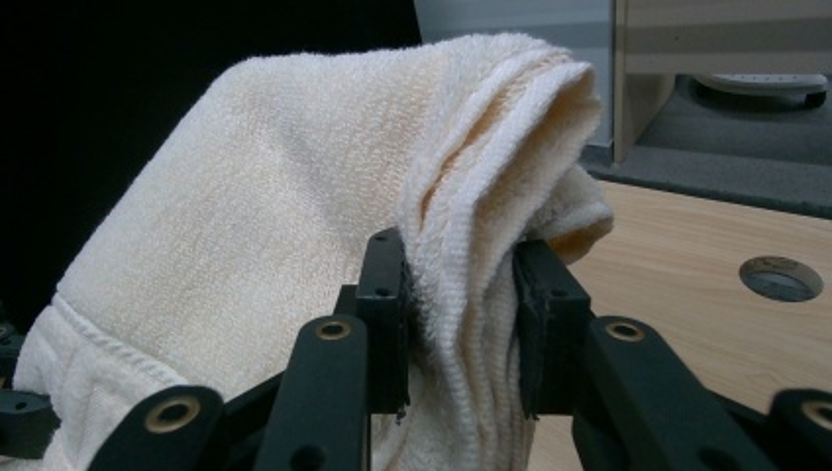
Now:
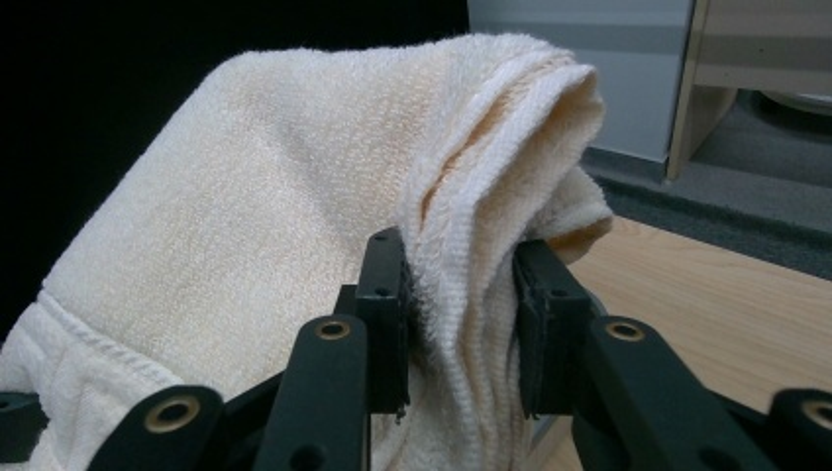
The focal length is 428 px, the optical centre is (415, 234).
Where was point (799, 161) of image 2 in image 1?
[730, 138]
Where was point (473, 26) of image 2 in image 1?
[427, 33]
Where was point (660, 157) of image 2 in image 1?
[605, 142]
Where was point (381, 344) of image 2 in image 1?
on the gripper
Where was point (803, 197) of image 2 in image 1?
[733, 168]
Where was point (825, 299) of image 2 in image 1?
[660, 204]
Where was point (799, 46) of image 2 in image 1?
[706, 32]
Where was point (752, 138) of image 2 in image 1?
[690, 120]
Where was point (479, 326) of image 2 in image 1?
moved
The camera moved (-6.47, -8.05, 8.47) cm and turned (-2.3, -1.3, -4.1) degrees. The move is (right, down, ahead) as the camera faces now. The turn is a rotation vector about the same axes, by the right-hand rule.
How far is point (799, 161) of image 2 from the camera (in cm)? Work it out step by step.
Same point in image 1: (730, 138)
Lens distortion: small
With the camera's turn undone = (730, 138) rotated by (2.3, 1.3, 4.1) degrees = (755, 142)
Parallax in x = 755 − 799 = -44 px
Pixels from centre = 755 − 415 = 340 px
Depth = (focal length × move right − pixels from centre × move ahead) ÷ parallax = (428 × (-6.47) − 340 × 8.47) ÷ (-44) = (-2769.16 − 2879.8) ÷ (-44) = -5648.96 ÷ (-44) = 128.4 cm
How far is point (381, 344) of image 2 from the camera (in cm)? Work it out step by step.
Same point in image 1: it moves with the camera, so can't triangulate
Depth ≈ 7.4 cm
